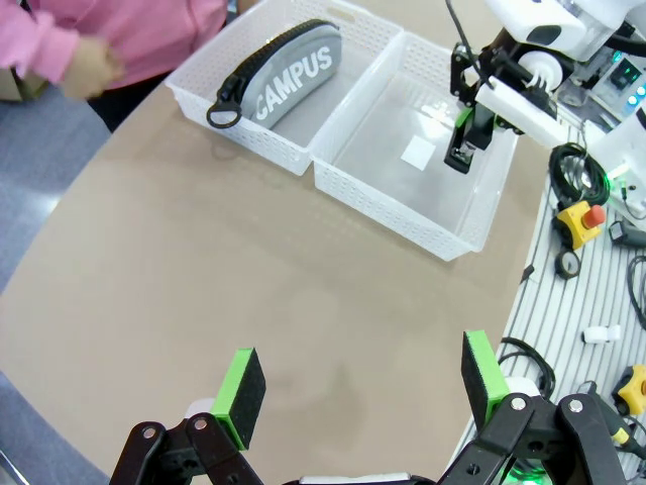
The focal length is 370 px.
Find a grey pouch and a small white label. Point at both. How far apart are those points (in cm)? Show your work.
Grey pouch: at (281, 73), depth ≈ 44.2 cm
Small white label: at (420, 151), depth ≈ 49.0 cm
Offset across the image ≈ 21.3 cm
Depth offset = 49.0 - 44.2 = 4.8 cm
Distance = √(offset across the image² + depth offset²) = √(21.3² + 4.8²) = 21.8 cm
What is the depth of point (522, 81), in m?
0.24
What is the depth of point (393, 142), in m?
0.49
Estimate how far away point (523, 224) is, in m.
0.47
